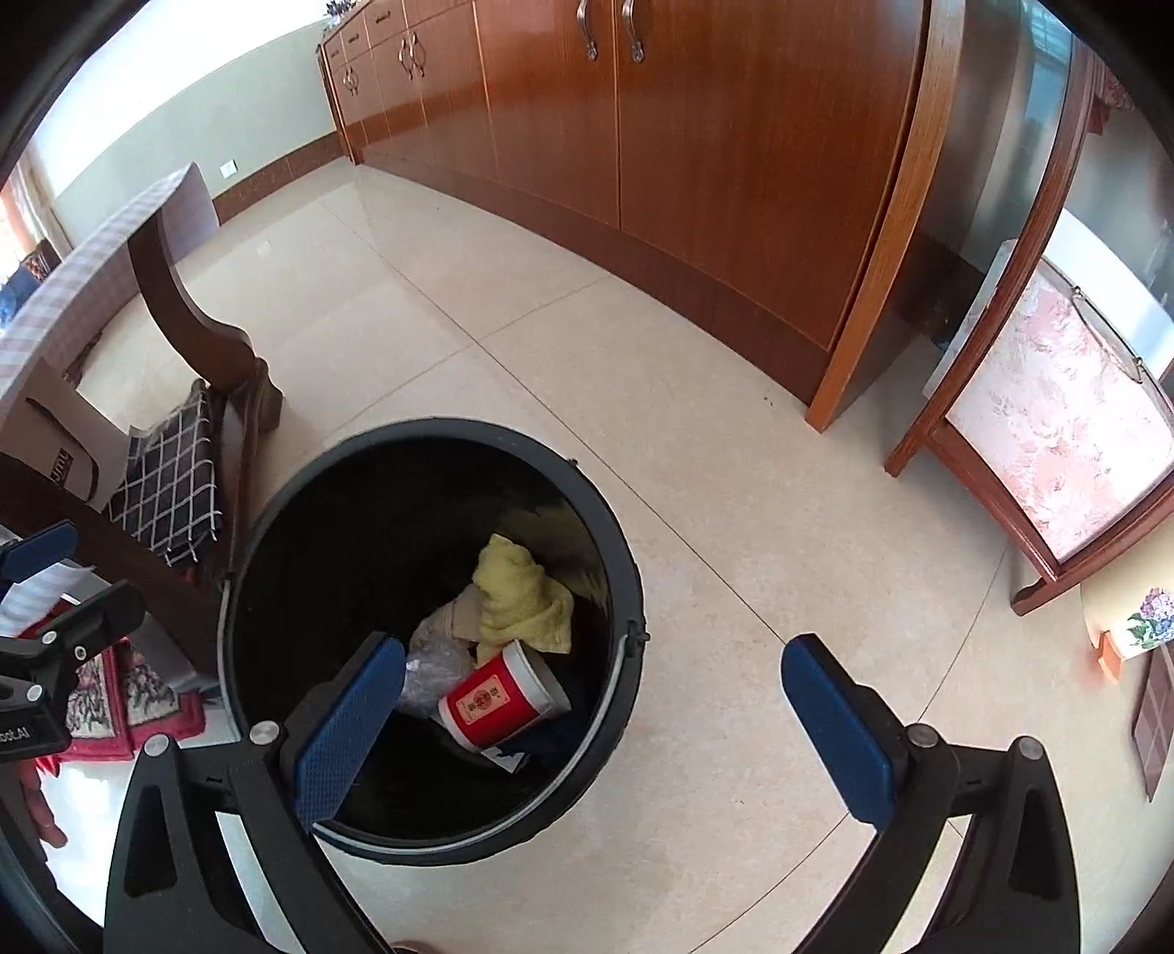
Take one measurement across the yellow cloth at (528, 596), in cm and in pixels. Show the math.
Physical span ~ 6.9 cm
Edges: (482, 599), (571, 594)
Span in pixels = sqrt((571 - 482)**2 + (599 - 594)**2) = 89 px
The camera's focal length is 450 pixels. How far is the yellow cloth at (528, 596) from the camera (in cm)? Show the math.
Depth = focal length * physical span / span in pixels = 450 * 6.9 / 89 = 34.9 cm
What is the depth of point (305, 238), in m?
1.027
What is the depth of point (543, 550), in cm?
33.2
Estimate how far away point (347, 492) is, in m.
0.269
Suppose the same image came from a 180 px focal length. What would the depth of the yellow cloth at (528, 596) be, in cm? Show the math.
Depth = focal length * physical span / span in pixels = 180 * 6.9 / 89 = 14.0 cm
